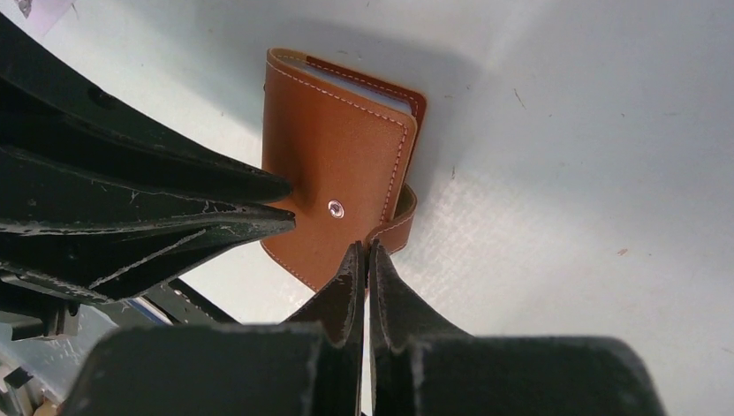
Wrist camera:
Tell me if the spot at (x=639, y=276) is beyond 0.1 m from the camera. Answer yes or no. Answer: yes
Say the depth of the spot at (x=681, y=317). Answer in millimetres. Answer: 157 mm
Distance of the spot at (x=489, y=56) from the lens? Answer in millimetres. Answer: 139 mm
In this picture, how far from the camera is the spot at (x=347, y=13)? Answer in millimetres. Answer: 153 mm
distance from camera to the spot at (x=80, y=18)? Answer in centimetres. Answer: 21.3 cm
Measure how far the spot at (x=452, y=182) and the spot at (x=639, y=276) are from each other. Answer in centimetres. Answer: 8.7 cm
